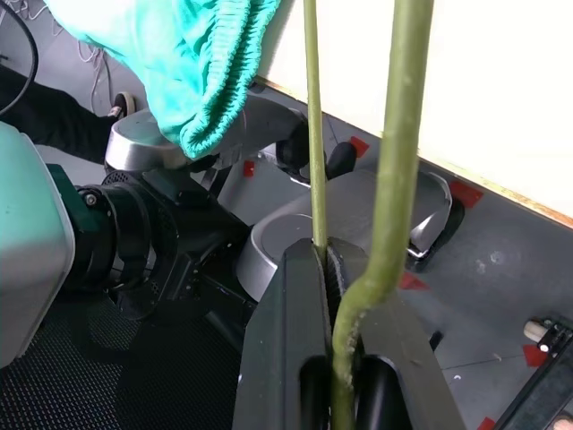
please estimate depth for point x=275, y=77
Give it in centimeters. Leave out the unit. 17.4
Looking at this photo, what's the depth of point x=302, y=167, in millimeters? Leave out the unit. 676
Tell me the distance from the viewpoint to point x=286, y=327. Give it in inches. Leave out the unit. 2.4
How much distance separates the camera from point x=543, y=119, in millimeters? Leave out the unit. 121
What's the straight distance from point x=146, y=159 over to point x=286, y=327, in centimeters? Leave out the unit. 36.9
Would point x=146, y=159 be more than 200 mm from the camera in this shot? yes
